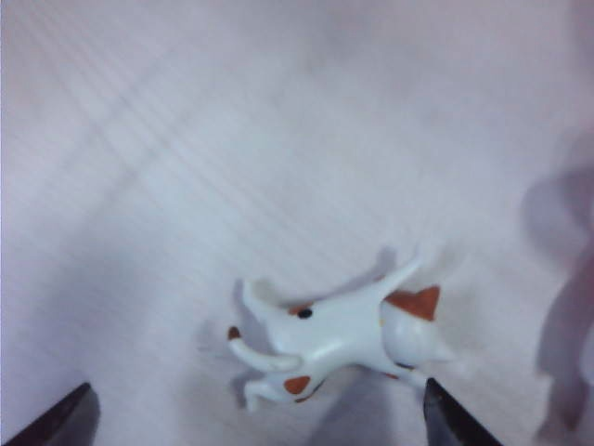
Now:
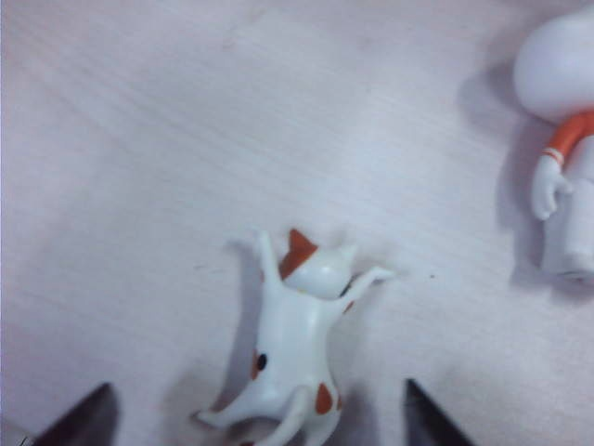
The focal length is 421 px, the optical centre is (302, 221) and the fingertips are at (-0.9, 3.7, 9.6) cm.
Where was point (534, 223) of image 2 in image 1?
[577, 380]
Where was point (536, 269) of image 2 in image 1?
[568, 430]
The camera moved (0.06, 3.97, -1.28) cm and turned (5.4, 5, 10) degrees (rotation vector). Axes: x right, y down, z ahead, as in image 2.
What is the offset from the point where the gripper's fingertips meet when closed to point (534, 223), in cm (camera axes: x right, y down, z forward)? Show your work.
In image 1: (577, 380)
Lens distortion: small
Corrected for the turn = (577, 380) rotated by (-5.4, -5, -10) degrees = (561, 370)
Shift in y = 370 − 223 = 147 px
Pixels from centre = 370 − 221 = 149 px
Depth = (focal length × move down − pixels from centre × move ahead) / shift = (421 × 3.97 − 149 × (-1.28)) / 147 = (1671.37 − (-190.72)) / 147 = 1862.09 / 147 = 12.7 cm
Right of the camera = (x − centre x) × depth / focal length = (534 − 302) × 12.7 / 421 = 7.0 cm
Down from the camera = (y − centre y) × depth / focal length = (223 − 221) × 12.7 / 421 = 0.1 cm
Offset = (right, down, depth) − fingertips = (7.0, 0.1, 12.7) − (-0.9, 3.7, 9.6) = (7.9, -3.6, 3.1) cm
Between the fingers? no
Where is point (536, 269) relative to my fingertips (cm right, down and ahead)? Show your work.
In image 1: (568, 430)
Lens distortion: small
Corrected for the turn = (568, 430) rotated by (-5.4, -5, -10) degrees = (565, 422)
Shift in y = 422 − 269 = 153 px
Pixels from centre = 422 − 221 = 201 px
Depth = (focal length × move down − pixels from centre × move ahead) / shift = (421 × 3.97 − 201 × (-1.28)) / 153 = (1671.37 − (-257.28)) / 153 = 1928.65 / 153 = 12.6 cm
Right of the camera = (x − centre x) × depth / focal length = (536 − 302) × 12.6 / 421 = 7.0 cm
Down from the camera = (y − centre y) × depth / focal length = (269 − 221) × 12.6 / 421 = 1.4 cm
Offset = (right, down, depth) − fingertips = (7.0, 1.4, 12.6) − (-0.9, 3.7, 9.6) = (7.9, -2.3, 3.0) cm
Between the fingers? no
